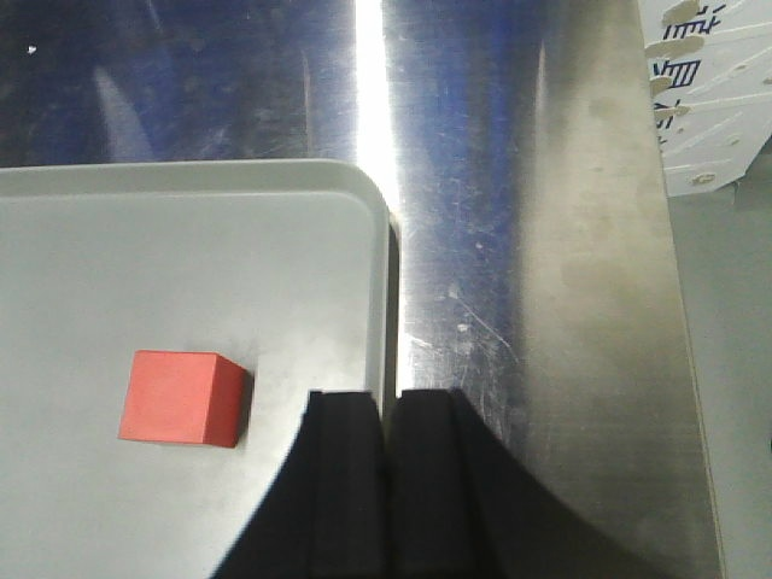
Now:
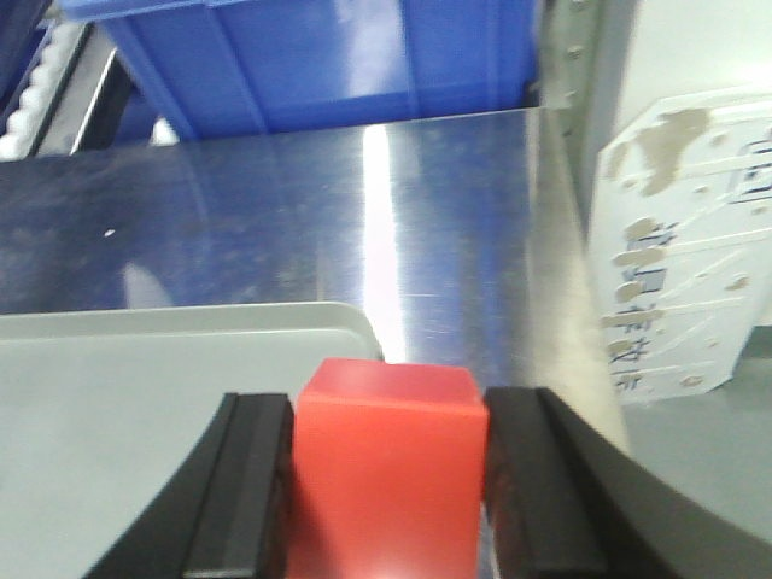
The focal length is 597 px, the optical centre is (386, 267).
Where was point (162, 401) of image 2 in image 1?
[128, 282]
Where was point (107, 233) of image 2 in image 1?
[30, 50]
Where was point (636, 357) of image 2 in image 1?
hidden
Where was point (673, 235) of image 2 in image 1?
[719, 20]
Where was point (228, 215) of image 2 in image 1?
[182, 24]
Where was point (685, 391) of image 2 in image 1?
[693, 189]
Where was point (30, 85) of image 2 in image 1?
out of view
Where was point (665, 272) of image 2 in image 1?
[700, 63]
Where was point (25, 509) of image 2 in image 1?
out of view
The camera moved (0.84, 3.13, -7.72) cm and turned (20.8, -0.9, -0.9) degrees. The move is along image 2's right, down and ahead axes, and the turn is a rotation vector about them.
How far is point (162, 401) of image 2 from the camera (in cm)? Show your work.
In image 1: (128, 282)
Lens distortion: small
With the camera's turn undone = (128, 282) rotated by (-20.8, 0.9, 0.9) degrees = (117, 506)
Disparity in y = 506 - 401 = 105 px
Pixels from centre = 506 - 267 = 239 px
Depth = (focal length * move down - pixels from centre * move ahead) / disparity = (597 * 3.13 - 239 * (-7.72)) / 105 = (1868.61 - (-1845.08)) / 105 = 3713.69 / 105 = 35.4 cm
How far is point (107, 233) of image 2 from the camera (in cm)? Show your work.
In image 1: (30, 50)
Lens distortion: small
With the camera's turn undone = (30, 50) rotated by (-20.8, 0.9, 0.9) degrees = (65, 271)
Disparity in x = 65 - 107 = -42 px
Pixels from centre = 65 - 386 = -321 px
Depth = (focal length * move right - pixels from centre * move ahead) / disparity = (597 * 0.84 - (-321) * (-7.72)) / (-42) = (501.48 - 2478.12) / (-42) = -1976.64 / (-42) = 47.1 cm
